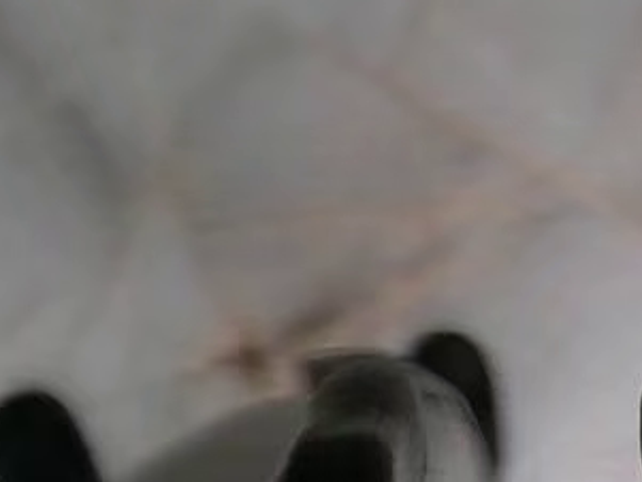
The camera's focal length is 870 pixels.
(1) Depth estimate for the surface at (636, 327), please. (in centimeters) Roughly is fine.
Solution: 58 centimetres
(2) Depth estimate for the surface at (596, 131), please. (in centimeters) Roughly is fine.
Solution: 59 centimetres
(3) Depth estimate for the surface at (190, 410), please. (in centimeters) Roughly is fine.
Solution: 64 centimetres
